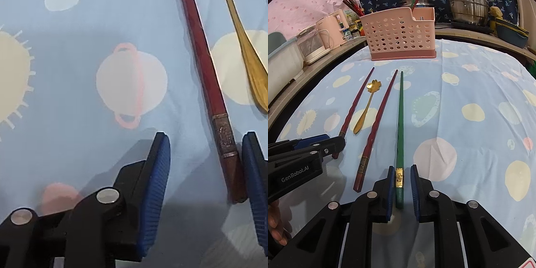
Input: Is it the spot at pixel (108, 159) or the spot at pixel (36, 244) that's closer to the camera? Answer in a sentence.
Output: Comparing how far the spot at pixel (108, 159) and the spot at pixel (36, 244) are from the camera, the nearer is the spot at pixel (36, 244).
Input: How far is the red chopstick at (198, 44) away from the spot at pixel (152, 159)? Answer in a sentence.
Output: As the crow flies, the red chopstick at (198, 44) to the spot at pixel (152, 159) is 7.2 centimetres.
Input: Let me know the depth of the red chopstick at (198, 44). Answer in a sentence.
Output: Measured from the camera, the red chopstick at (198, 44) is 14.3 centimetres away.
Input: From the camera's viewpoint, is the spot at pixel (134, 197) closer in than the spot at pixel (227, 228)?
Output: yes
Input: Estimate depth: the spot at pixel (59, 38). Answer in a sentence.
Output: The z-distance from the camera to the spot at pixel (59, 38) is 15.1 centimetres.
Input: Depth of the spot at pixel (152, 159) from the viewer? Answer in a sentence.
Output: Relative to the camera, the spot at pixel (152, 159) sits at a depth of 10.5 centimetres.
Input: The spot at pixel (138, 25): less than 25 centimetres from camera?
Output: yes
